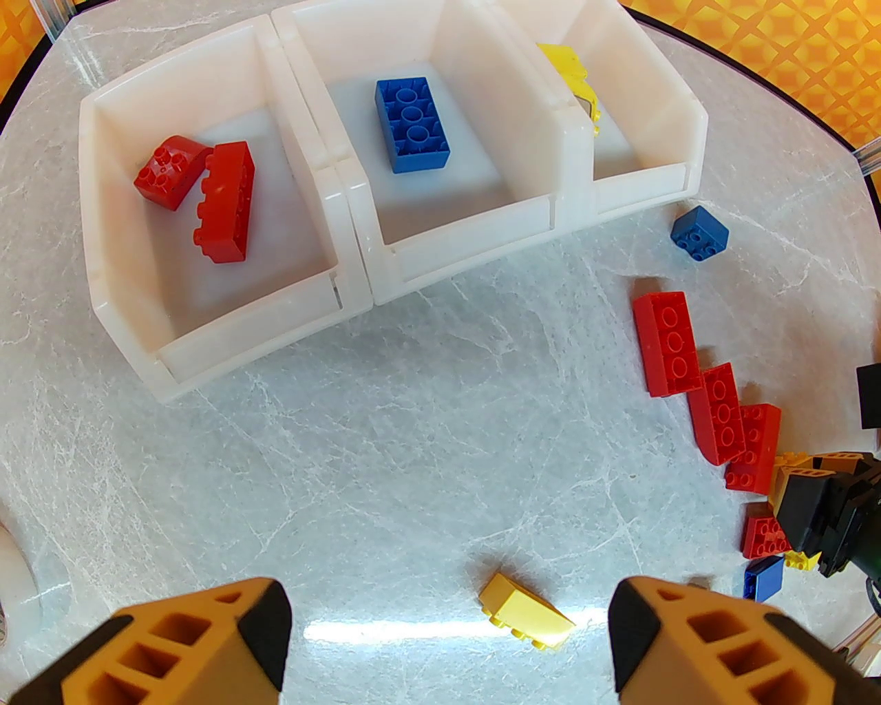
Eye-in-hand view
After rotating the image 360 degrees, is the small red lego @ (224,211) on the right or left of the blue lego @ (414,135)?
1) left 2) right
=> 1
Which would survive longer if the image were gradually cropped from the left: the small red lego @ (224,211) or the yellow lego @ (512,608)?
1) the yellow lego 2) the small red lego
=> 1
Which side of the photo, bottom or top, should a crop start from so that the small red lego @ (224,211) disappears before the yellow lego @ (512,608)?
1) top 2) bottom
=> 1
